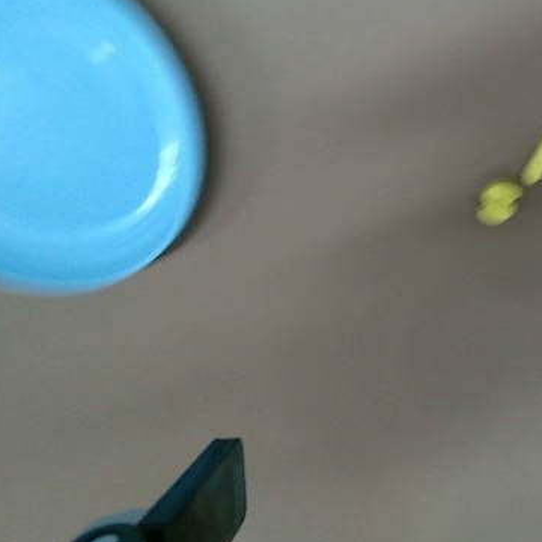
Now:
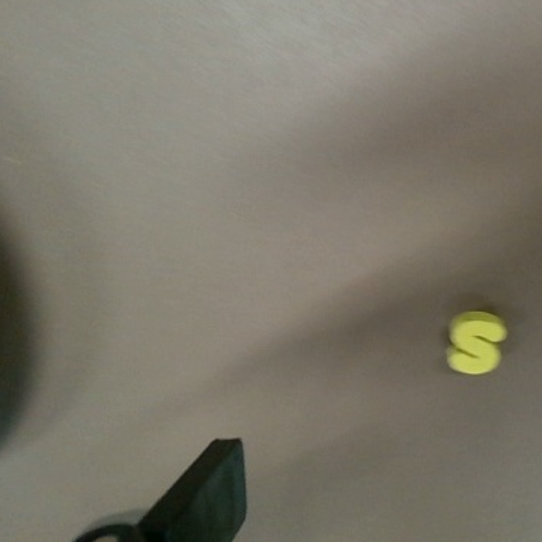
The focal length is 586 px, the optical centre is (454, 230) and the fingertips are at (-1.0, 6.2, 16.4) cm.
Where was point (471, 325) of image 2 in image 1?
[496, 190]
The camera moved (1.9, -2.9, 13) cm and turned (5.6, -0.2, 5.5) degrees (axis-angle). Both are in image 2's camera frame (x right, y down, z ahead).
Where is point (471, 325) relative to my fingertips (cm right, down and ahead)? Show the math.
Match in image 1: (496, 190)
Lens distortion: small
With the camera's turn undone = (496, 190) rotated by (-5.6, 0.2, -5.5) degrees = (497, 243)
Parallax in y = 243 - 325 = -82 px
Pixels from centre = 243 - 230 = 13 px
Depth = (focal length * move down - pixels from centre * move ahead) / parallax = (586 * (-2.9) - 13 * 13) / (-82) = (-1699.4 - 169) / (-82) = -1868.4 / (-82) = 22.8 cm
Right of the camera = (x - centre x) * depth / focal length = (471 - 454) * 22.8 / 586 = 0.7 cm
Down from the camera = (y - centre y) * depth / focal length = (325 - 230) * 22.8 / 586 = 3.7 cm
From the fingertips = (right, down, depth) - fingertips = (0.7, 3.7, 22.8) - (-1.0, 6.2, 16.4) = (1.7, -2.5, 6.4) cm
Between the fingers? no
